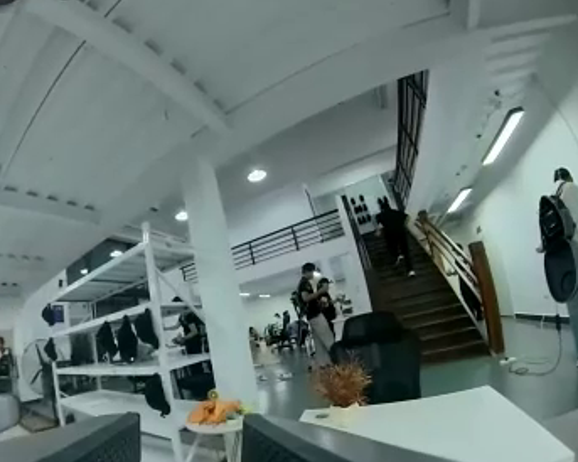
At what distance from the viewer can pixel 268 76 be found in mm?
1835

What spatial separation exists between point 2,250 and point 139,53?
11.054 ft

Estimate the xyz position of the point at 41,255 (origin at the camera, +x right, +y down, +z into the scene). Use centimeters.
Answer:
(-360.5, 18.3, 260.6)

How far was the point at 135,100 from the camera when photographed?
5.017 feet

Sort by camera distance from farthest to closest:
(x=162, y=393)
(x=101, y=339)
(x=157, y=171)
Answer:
(x=157, y=171) → (x=101, y=339) → (x=162, y=393)

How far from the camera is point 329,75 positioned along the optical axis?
1.868 metres

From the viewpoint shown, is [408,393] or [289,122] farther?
[289,122]

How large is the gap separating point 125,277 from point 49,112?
1.478 m

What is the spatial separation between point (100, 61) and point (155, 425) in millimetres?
2362

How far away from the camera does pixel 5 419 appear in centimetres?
5.6

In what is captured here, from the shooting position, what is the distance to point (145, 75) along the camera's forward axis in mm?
1257

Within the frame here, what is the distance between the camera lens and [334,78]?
186.6 cm

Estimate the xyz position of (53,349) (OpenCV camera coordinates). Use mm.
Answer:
(-2363, 1164, 1653)

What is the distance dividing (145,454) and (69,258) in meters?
2.864

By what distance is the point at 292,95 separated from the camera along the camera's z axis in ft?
6.320

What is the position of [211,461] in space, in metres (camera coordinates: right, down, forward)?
(-0.436, 1.662, 1.331)

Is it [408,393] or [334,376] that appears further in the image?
[408,393]

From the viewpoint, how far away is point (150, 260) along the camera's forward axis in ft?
4.614

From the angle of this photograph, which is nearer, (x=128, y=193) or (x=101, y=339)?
(x=101, y=339)

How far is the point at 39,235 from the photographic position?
87.39 inches

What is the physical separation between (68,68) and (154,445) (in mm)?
2998

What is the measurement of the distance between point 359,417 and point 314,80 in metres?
2.063

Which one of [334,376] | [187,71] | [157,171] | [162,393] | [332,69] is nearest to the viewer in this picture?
[334,376]
